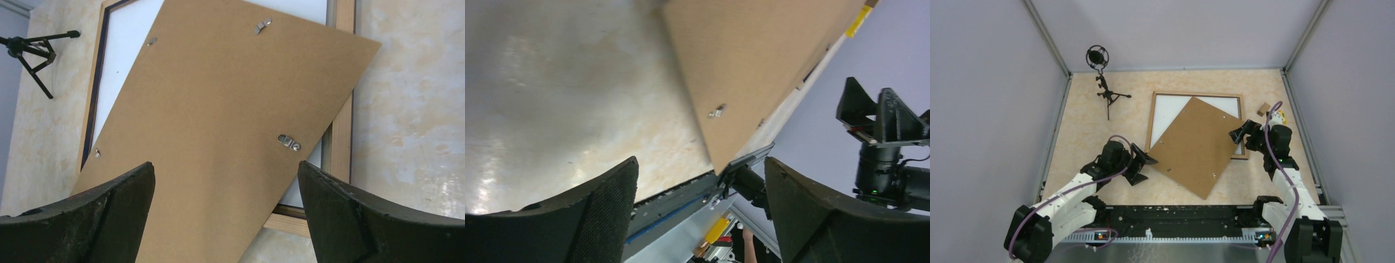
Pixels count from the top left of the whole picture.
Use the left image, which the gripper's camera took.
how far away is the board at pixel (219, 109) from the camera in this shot 27.4 cm
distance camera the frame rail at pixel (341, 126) 20.4 cm
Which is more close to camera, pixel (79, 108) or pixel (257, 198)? pixel (257, 198)
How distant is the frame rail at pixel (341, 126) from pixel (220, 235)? 15.9 cm
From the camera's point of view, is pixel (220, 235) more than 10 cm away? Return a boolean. true
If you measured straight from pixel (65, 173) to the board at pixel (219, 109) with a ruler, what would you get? 39.5 cm
